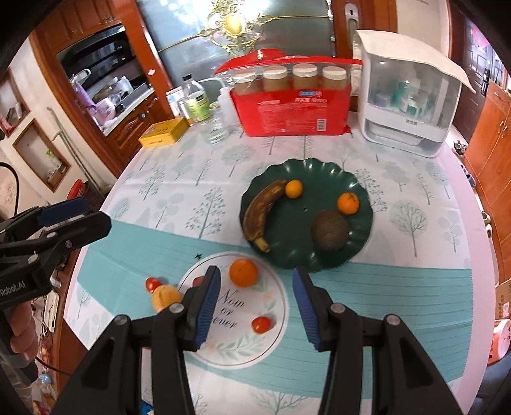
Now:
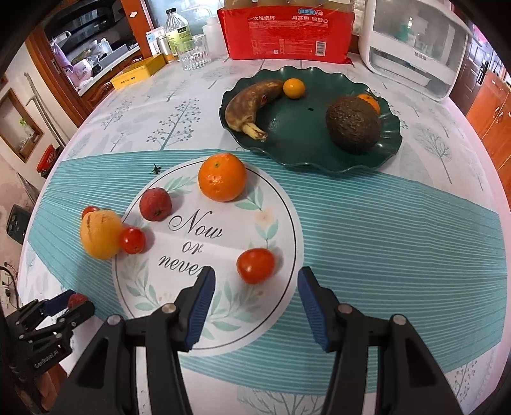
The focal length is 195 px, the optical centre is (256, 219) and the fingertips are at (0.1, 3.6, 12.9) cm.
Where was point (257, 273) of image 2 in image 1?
[262, 329]
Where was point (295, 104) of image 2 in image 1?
[295, 203]
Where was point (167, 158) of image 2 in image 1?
[204, 247]
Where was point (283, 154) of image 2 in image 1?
[281, 255]
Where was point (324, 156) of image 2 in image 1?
[308, 256]
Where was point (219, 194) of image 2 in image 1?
[241, 283]
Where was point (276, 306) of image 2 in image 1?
[272, 344]
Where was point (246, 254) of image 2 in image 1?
[256, 320]
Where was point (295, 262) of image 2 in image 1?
[283, 323]
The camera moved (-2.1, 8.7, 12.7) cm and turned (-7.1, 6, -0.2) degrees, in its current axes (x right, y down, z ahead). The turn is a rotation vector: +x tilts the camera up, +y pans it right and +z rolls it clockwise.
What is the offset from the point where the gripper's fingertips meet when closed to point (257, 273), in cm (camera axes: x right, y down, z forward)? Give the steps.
Same point in image 1: (262, 329)
Lens distortion: too large to triangulate
Depth ≈ 13.7 cm
Right of the camera = (x − centre x) × depth / focal length = (257 − 256) × 13.7 / 195 = 0.1 cm
Down from the camera = (y − centre y) × depth / focal length = (273 − 219) × 13.7 / 195 = 3.8 cm
From the fingertips = (right, down, depth) − fingertips = (0.1, 3.8, 13.7) − (0.1, 3.6, 12.9) = (0.0, 0.2, 0.8) cm
Between the fingers? maybe
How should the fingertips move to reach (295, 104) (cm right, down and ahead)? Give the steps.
Same point in image 1: (295, 203)
Lens distortion: too large to triangulate
Depth ≈ 23.3 cm
Right of the camera ≈ 5.5 cm
Down from the camera ≈ -16.0 cm
From the fingertips = (right, down, depth) − fingertips = (5.5, -16.0, 23.3) − (0.1, 3.6, 12.9) = (5.4, -19.6, 10.4) cm
Between the fingers? no
